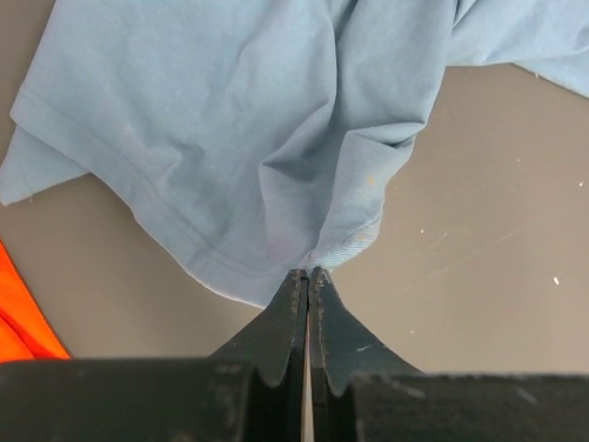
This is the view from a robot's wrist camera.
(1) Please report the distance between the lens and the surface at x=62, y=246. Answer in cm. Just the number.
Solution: 35.1
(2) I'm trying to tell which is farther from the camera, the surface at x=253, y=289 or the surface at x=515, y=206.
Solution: surface at x=515, y=206
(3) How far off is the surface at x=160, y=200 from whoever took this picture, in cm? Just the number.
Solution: 31.9
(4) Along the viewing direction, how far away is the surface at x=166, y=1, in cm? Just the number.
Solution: 31.0
